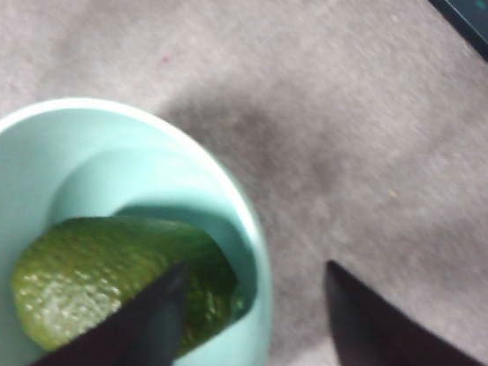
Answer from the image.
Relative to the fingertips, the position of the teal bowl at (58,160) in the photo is higher.
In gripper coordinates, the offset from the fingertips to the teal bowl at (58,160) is 7 cm to the left, 3 cm up and 3 cm forward.
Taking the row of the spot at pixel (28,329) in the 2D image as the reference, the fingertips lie above it.
